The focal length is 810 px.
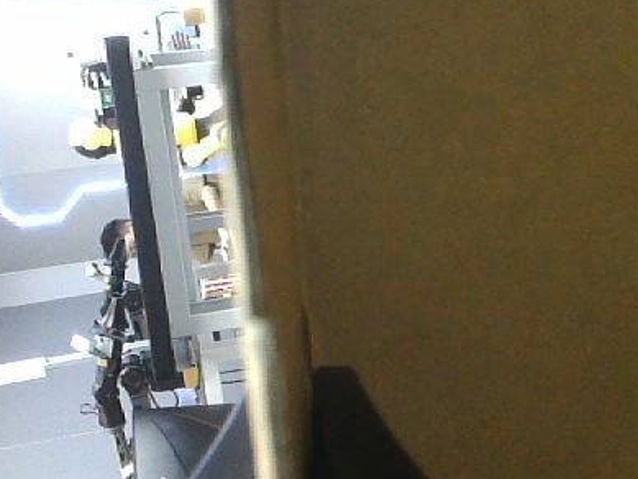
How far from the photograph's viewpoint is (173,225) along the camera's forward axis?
5.846 feet

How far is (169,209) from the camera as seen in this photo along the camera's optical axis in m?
1.767

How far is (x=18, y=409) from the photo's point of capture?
376.6 cm

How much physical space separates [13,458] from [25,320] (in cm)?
132.0

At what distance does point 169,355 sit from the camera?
187.6cm

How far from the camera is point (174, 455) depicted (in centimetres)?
164.1

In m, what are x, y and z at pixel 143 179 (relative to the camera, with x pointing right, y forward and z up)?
(-0.378, 1.734, 0.129)

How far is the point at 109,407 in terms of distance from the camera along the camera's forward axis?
2.006 metres

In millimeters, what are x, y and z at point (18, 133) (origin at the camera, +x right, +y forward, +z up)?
(-1706, 4567, 603)

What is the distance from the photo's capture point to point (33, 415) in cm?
370.6

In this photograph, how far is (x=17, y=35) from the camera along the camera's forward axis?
4412 millimetres

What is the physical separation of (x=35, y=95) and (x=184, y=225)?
312.6 cm

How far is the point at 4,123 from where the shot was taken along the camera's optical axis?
4535 mm

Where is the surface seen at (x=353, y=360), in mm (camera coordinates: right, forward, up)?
(7, 161, -24)

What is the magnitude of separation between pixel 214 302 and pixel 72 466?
1.741 m

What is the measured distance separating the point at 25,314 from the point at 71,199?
71.5 cm
